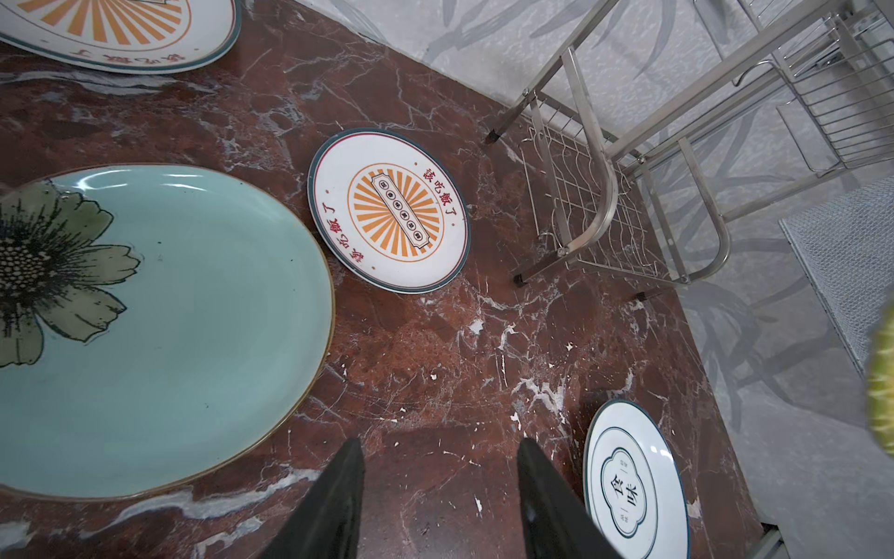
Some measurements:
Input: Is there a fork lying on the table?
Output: No, there is no fork on the table.
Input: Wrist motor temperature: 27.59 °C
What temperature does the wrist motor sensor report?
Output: The wrist motor temperature is 27.59 °C.
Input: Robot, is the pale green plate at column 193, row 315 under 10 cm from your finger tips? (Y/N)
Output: N
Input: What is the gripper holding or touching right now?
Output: Nothing
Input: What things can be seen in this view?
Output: There are several decorated plates on a dark red marbled surface, a metal wire rack, part of a yellow-green object at the edge, and two black gripper fingers.
